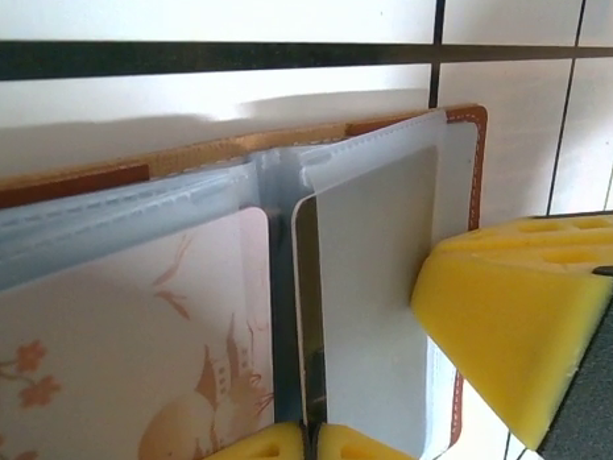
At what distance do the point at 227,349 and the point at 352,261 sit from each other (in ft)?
0.102

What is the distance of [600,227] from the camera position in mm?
125

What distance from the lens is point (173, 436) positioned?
70mm

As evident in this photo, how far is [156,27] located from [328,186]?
0.035m

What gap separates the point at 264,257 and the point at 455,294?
50 millimetres

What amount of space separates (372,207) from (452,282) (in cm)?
2.6

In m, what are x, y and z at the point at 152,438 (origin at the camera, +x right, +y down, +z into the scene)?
(-0.021, 0.028, 0.068)

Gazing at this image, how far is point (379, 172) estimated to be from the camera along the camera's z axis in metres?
0.098

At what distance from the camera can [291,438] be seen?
0.083 m

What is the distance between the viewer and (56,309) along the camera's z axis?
5.5cm

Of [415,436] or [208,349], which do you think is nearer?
[208,349]

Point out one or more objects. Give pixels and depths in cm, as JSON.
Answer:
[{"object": "pale thin rectangular card", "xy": [372, 286], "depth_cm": 10.3}]

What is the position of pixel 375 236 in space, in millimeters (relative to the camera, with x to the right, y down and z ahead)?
(13, 1, 100)

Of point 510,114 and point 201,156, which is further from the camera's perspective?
point 510,114

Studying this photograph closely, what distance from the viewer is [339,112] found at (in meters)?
0.097

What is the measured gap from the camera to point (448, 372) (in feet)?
0.483

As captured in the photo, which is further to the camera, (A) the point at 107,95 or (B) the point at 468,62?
(B) the point at 468,62

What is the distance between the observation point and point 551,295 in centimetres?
9.1
